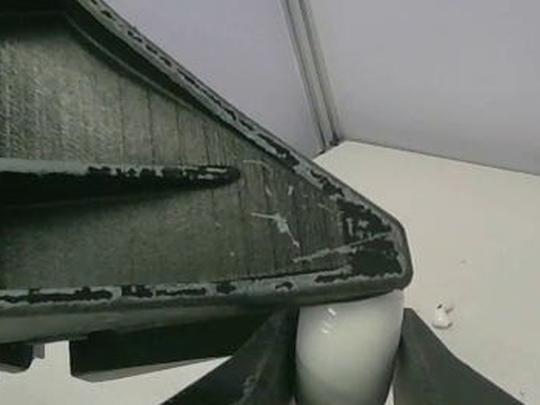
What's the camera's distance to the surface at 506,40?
635 mm
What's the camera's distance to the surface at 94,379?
161 mm
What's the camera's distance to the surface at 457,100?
729 mm
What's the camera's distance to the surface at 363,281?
102 mm
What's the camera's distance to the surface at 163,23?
788 mm
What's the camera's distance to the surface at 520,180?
656 mm
